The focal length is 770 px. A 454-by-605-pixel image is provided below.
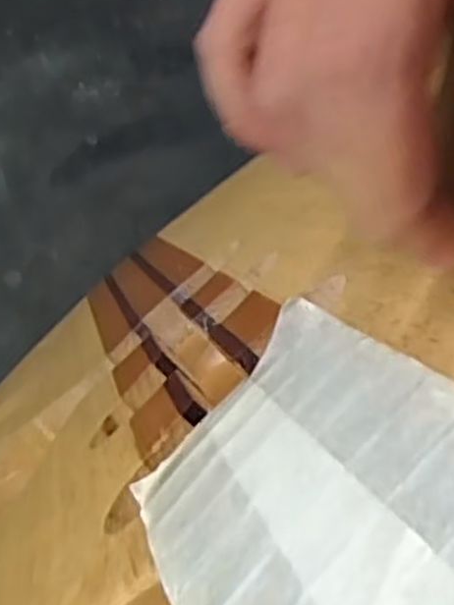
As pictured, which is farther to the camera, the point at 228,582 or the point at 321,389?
the point at 321,389

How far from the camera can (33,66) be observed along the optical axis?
549mm

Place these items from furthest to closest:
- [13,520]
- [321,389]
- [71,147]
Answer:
[71,147] > [13,520] > [321,389]

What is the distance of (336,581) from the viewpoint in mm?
111

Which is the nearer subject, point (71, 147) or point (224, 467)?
point (224, 467)

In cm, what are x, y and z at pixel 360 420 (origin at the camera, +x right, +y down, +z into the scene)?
(2.2, 1.9, 13.5)

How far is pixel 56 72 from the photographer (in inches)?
21.58

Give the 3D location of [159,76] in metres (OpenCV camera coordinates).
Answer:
(-0.050, -0.166, 0.550)

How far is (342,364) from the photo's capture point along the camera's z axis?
0.507 ft

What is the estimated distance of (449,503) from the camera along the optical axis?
4.14 inches

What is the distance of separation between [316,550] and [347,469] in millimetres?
14

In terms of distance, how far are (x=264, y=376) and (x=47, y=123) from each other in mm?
414

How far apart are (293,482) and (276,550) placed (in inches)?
0.50

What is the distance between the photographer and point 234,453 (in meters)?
0.160

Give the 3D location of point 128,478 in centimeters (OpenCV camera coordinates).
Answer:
(-2.7, 4.6, 21.8)

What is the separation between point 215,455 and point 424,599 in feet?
0.239

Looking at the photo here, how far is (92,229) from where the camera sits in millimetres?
518

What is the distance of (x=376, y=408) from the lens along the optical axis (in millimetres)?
134

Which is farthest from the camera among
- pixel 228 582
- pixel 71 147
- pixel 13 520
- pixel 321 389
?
pixel 71 147

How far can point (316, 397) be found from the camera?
0.152 meters

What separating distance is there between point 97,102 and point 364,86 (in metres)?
0.449

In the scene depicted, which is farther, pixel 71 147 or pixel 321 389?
pixel 71 147

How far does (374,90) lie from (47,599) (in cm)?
14.9
